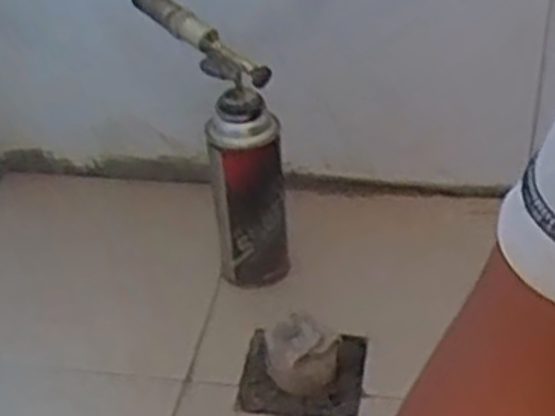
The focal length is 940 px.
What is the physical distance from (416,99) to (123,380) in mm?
404

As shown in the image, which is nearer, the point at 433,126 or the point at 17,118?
the point at 433,126

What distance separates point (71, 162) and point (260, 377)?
0.373m

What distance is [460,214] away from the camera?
92.9 cm

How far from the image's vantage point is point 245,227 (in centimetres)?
83.0

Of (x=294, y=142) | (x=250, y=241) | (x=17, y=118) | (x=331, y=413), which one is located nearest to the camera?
(x=331, y=413)

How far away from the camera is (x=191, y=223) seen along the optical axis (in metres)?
0.990

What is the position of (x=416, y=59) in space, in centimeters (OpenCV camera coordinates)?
(13.5, -14.4, 91.5)

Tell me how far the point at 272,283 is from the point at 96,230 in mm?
221

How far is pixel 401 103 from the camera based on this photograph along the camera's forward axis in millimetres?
951

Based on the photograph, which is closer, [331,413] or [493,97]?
[331,413]

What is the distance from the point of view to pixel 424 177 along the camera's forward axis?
103.1 cm

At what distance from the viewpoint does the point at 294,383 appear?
0.765 meters

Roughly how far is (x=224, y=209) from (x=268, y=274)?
0.101 metres

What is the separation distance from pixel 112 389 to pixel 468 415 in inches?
21.97

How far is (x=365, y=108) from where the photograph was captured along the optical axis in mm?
933

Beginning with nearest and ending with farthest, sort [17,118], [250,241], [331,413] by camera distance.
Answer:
[331,413] < [250,241] < [17,118]

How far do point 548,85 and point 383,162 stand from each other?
0.188 metres

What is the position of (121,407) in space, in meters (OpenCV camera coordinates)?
(-0.130, 0.167, 0.781)

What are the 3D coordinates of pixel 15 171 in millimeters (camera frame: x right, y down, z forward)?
(-274, -38, 990)

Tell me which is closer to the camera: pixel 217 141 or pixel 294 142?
pixel 217 141

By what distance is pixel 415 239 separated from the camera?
915mm

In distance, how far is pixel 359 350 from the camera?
804 mm
